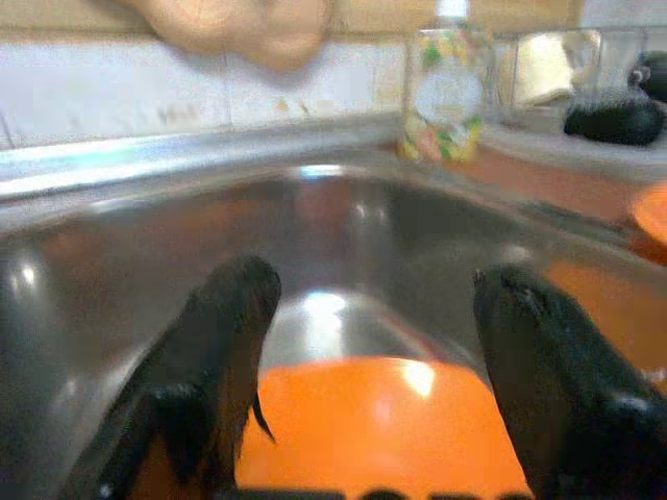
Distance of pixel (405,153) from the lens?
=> 42.5 cm from the camera.
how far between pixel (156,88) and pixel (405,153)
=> The distance is about 24.0 cm.
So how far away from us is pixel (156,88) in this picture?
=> I'd estimate 37.6 cm.
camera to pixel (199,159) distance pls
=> Its depth is about 38.0 cm.
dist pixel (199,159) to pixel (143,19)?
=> Roughly 12.2 cm.
